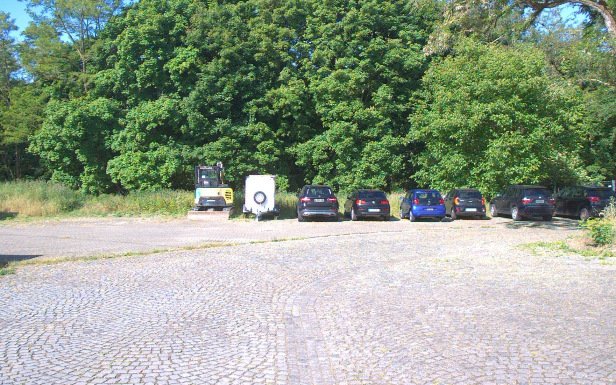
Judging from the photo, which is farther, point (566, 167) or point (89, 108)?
point (566, 167)

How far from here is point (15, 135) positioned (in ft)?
127

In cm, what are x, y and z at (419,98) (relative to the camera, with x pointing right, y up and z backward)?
(814, 654, -4120)

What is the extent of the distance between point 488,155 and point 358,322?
29.5 m

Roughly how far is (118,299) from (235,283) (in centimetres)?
194

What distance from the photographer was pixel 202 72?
37.6 m

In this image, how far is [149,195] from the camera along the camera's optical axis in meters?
31.6

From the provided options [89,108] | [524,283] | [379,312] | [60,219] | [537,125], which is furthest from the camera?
[89,108]

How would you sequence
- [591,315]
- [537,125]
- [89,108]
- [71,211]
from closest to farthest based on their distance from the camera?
[591,315] < [71,211] < [537,125] < [89,108]

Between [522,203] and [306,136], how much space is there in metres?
17.4

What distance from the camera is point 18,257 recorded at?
13.5 meters

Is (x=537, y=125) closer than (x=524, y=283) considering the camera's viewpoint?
No

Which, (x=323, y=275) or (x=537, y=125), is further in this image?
(x=537, y=125)

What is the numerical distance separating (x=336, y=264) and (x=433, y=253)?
10.9 ft

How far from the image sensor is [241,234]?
20.1 metres

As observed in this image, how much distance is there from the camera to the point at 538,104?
33.9 meters

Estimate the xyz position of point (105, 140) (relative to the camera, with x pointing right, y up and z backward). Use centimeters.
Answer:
(-1381, 337, -3848)

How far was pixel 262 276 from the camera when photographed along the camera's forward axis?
390 inches

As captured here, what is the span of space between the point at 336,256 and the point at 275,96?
2744 cm

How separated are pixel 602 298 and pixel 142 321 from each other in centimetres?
573

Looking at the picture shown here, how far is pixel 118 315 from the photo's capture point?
7013 mm

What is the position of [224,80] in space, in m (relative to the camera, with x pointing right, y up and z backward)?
(-5.56, 7.11, -37.60)

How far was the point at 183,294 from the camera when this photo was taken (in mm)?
8290
